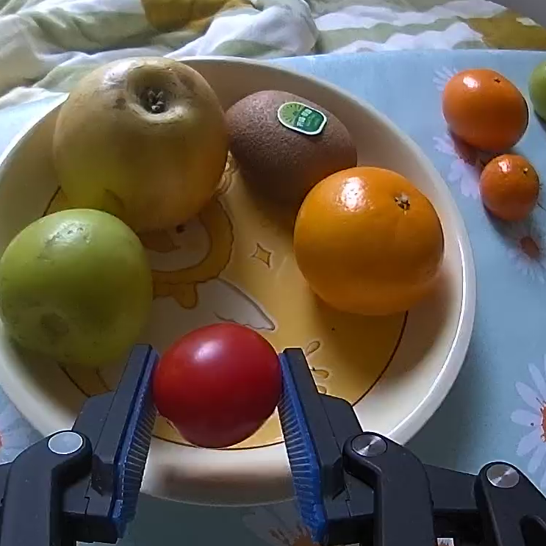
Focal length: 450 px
Query: Suppose a detector swapped the horizontal pixel positions of the green apple at (73, 293) and the red tomato at (215, 383), with x growing rightward. Would the x-value it gives the red tomato at (215, 383) be too small or too large?
(A) too large
(B) too small
Result: B
Query: To bring the green apple at (73, 293) to the middle of the view, should the viewport pan left or right?
(A) left
(B) right
Result: A
Query: If the large orange at (367, 243) tows the red tomato at (215, 383) behind it, which way is the pair heading in the image, right or left?
(A) right
(B) left
Result: A
Query: A graduated filter darkens the photo progressively toward its top edge. Which of the kiwi at (281, 164) or the red tomato at (215, 383) gets darkened more?
(A) the red tomato
(B) the kiwi
Result: B
Query: Is the large orange at (367, 243) farther from the left or right edge of the photo?
(A) left
(B) right
Result: A
